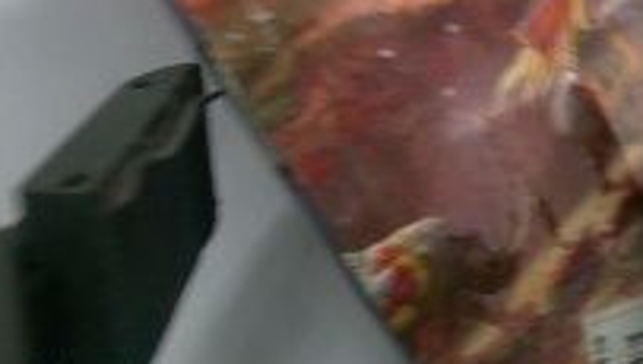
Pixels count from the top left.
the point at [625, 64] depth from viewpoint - 9.9 cm
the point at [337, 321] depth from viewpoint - 13.6 cm
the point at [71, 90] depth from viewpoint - 15.2 cm
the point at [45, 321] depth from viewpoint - 7.6 cm
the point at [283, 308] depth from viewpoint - 13.7 cm
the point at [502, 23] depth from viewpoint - 10.7 cm
